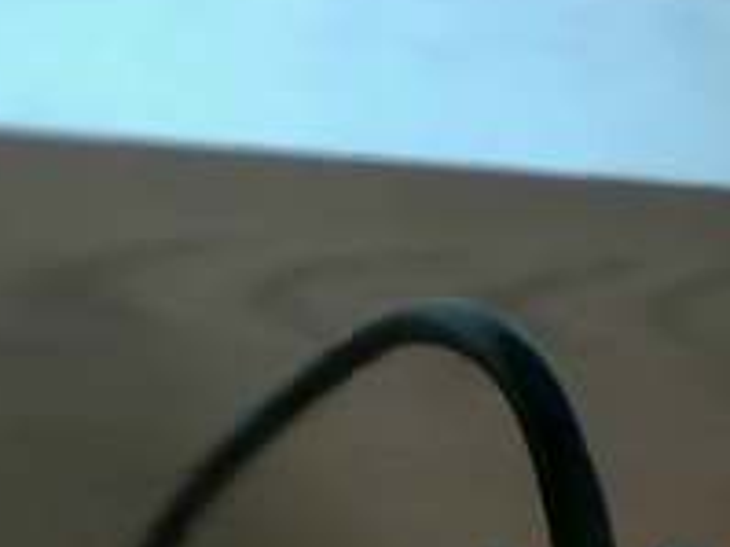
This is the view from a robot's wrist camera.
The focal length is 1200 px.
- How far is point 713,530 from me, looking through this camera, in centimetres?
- 53.6 centimetres
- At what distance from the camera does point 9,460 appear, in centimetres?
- 51.6 centimetres
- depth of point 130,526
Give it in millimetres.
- 503 millimetres
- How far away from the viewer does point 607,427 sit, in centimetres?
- 56.6 centimetres
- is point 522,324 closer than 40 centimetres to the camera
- no
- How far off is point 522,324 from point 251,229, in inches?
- 5.7 inches
